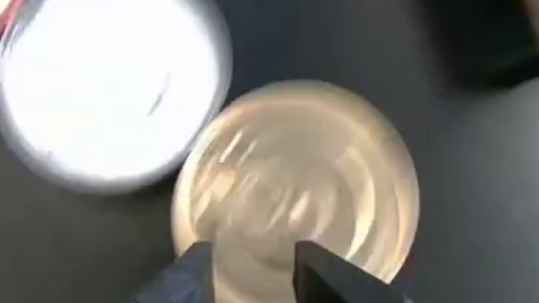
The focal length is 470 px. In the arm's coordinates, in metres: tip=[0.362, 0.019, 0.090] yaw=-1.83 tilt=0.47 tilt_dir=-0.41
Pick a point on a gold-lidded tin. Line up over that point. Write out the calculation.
Gold-lidded tin: pixel (301, 201)
Going straight down, the gripper lands at: (240, 253)
Gap right in the image ≈ 0.019 m
Gap up in the image ≈ 0.017 m
Image right, in the arm's axes = (cos(yaw), sin(yaw)) = (cos(-1.83), sin(-1.83)) = (-0.256, -0.967)
Image up, in the arm's axes = (-sin(yaw), cos(yaw)) = (0.967, -0.256)
Move = gap right * image right + gap up * image up = 0.019 * (-0.256, -0.967) + 0.017 * (0.967, -0.256) = (0.012, -0.023) m
New position = tip + move = (0.362, 0.019) + (0.012, -0.023) = (0.374, -0.004) m
Length of the move = sqrt(0.012^2 + (-0.023)^2) = 0.026 m
Lined up before moving (within 0.02 m)? 0.026 >= 0.02, so no
